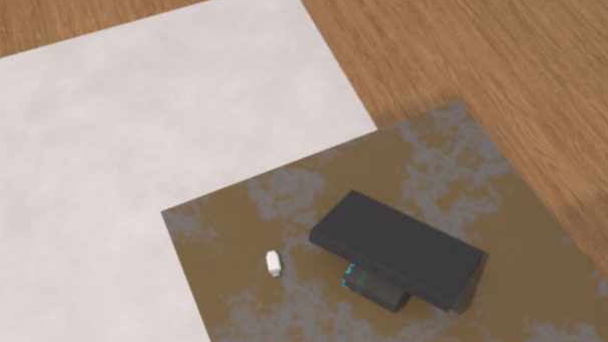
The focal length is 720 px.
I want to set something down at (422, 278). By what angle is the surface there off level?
18 deg
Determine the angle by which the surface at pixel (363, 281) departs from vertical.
89 deg
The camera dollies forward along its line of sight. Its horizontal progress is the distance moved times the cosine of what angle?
52 deg
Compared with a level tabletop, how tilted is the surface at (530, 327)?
0 deg
